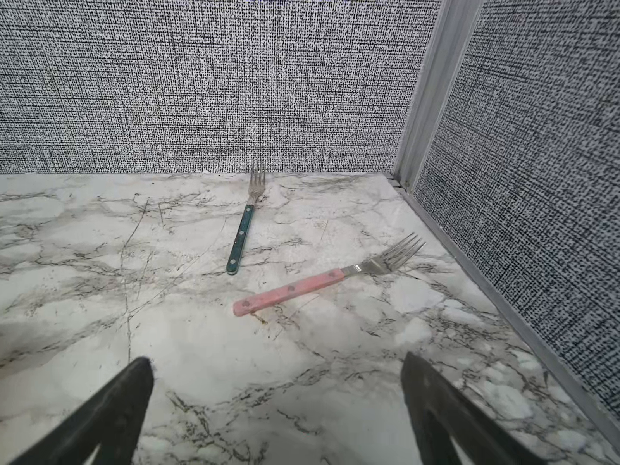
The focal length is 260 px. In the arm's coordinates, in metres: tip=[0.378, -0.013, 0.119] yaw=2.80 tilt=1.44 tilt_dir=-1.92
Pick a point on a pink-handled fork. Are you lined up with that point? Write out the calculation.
Pink-handled fork: pixel (290, 291)
Where the gripper would land if it went straight down: below the picture
Offset right in the picture ≈ 0.012 m
Offset up in the picture ≈ 0.130 m
Picture right, in the arm's axes = (cos(yaw), sin(yaw)) = (cos(2.80), sin(2.80)) = (-0.942, 0.335)
Picture up, in the arm's axes = (-sin(yaw), cos(yaw)) = (-0.335, -0.942)
Move = offset right * picture right + offset up * picture up = 0.012 * (-0.942, 0.335) + 0.130 * (-0.335, -0.942) = (-0.055, -0.118) m
Goal = tip + move = (0.378, -0.013) + (-0.055, -0.118) = (0.323, -0.131) m
Length of the move = sqrt((-0.055)^2 + (-0.118)^2) = 0.130 m
Lined up (within 0.02 m)? 0.130 >= 0.02, so no
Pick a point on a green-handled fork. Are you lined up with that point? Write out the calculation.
Green-handled fork: pixel (241, 237)
Where the gripper would land if it went straight down: below the picture
Offset right in the picture ≈ -0.044 m
Offset up in the picture ≈ 0.202 m
Picture right, in the arm's axes = (cos(yaw), sin(yaw)) = (cos(2.80), sin(2.80)) = (-0.942, 0.335)
Picture up, in the arm's axes = (-sin(yaw), cos(yaw)) = (-0.335, -0.942)
Move = offset right * picture right + offset up * picture up = -0.044 * (-0.942, 0.335) + 0.202 * (-0.335, -0.942) = (-0.026, -0.205) m
Goal = tip + move = (0.378, -0.013) + (-0.026, -0.205) = (0.352, -0.218) m
Length of the move = sqrt((-0.026)^2 + (-0.205)^2) = 0.207 m
Lined up (within 0.02 m)? 0.207 >= 0.02, so no
